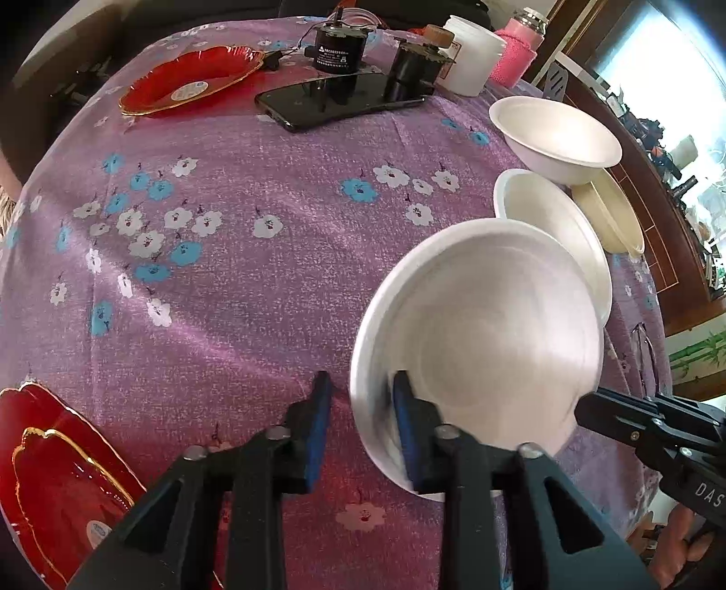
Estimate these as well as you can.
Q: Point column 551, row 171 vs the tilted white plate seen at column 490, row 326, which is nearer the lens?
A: the tilted white plate seen at column 490, row 326
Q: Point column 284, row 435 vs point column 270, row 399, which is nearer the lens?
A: point column 284, row 435
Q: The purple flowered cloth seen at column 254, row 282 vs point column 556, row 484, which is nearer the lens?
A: point column 556, row 484
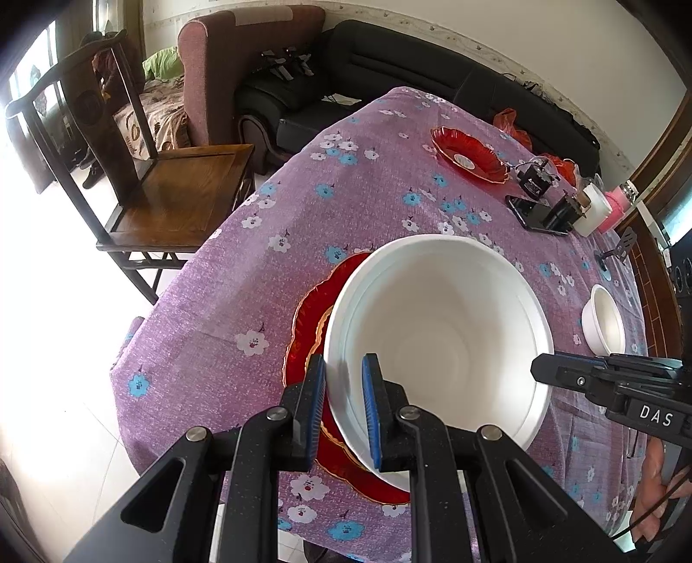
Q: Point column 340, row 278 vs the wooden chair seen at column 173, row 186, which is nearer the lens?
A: point column 340, row 278
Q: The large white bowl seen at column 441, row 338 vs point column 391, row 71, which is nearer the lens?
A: the large white bowl seen at column 441, row 338
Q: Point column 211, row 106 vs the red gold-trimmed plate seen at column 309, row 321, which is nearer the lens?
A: the red gold-trimmed plate seen at column 309, row 321
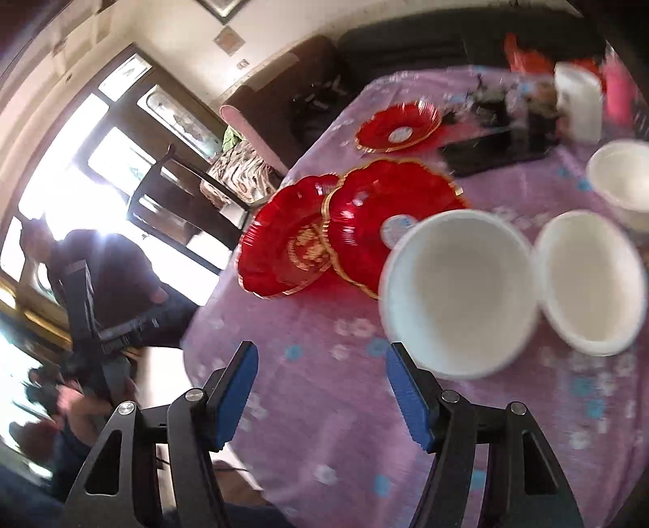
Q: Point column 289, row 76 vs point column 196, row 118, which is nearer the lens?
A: point column 289, row 76
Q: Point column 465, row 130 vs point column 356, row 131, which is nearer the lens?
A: point column 465, row 130
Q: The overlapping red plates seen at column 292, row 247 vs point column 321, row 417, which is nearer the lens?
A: point column 321, row 417
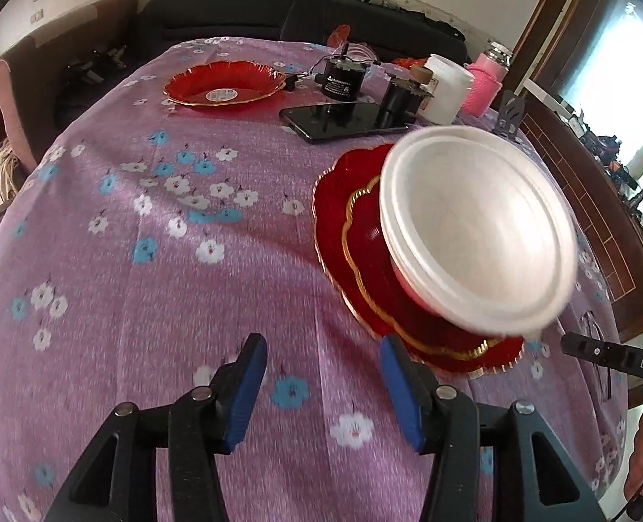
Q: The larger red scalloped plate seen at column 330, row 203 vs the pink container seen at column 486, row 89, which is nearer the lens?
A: the larger red scalloped plate
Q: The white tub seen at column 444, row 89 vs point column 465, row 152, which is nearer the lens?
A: point column 465, row 152
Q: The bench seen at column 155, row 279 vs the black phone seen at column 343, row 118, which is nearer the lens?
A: the bench
